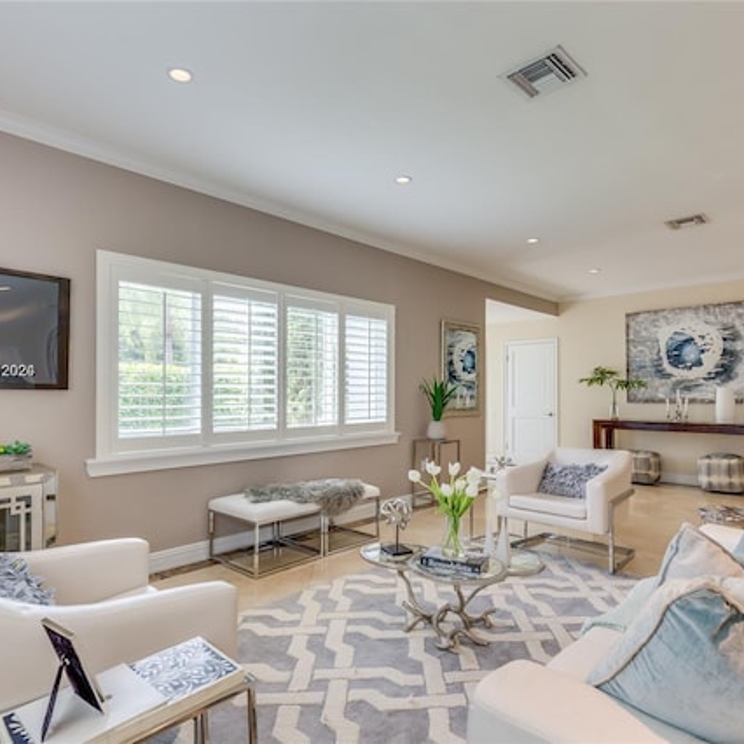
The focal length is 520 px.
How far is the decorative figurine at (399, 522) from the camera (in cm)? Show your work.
Edge pixels: (396, 497), (397, 557)
Actual span ~ 30.9 cm
Span in the image = sqrt((397 - 396)**2 + (557 - 497)**2) = 60 px
Depth = focal length * actual span / span in the image = 520 * 30.9 / 60 = 267.8 cm
